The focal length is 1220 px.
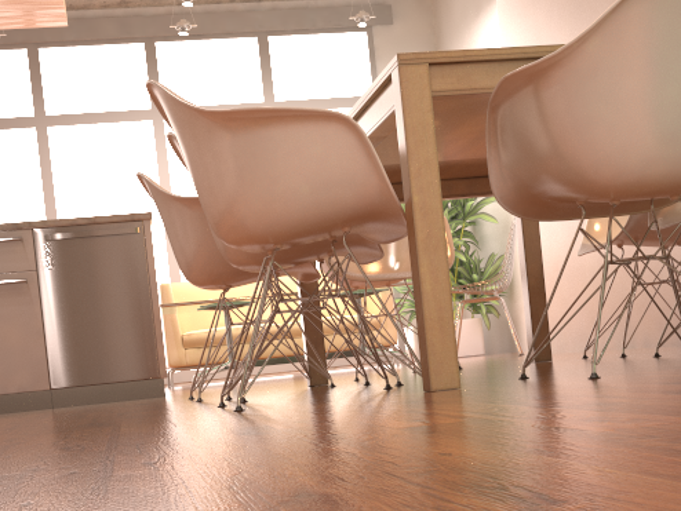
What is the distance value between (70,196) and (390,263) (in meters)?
5.94

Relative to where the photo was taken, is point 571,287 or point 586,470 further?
point 571,287

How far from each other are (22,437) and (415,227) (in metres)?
1.03

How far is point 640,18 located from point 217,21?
351 inches

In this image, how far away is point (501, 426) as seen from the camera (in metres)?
1.49

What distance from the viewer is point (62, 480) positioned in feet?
4.44

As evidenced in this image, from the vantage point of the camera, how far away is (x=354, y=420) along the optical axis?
6.44 feet

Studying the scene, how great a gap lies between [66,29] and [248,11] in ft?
5.32

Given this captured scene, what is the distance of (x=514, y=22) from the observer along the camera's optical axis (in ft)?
24.0

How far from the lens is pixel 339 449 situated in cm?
138

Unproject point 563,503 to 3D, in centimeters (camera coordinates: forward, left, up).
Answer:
(75, -14, -15)

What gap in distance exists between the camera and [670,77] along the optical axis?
2.76 metres

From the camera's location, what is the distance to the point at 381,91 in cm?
324

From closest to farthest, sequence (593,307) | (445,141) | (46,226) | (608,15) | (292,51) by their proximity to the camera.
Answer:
(608,15) < (445,141) < (46,226) < (593,307) < (292,51)

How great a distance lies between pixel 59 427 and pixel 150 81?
2.96 feet

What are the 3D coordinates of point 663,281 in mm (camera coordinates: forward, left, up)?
(4657, -1239, -101)

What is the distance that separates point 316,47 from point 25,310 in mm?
6195

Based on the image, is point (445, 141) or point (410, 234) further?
point (445, 141)

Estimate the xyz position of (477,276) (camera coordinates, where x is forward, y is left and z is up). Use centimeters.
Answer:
(978, -110, -17)

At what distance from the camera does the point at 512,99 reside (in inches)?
118

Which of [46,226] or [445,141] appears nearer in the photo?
[445,141]

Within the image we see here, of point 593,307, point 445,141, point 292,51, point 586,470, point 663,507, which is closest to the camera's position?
point 663,507

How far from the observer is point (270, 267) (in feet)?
10.2
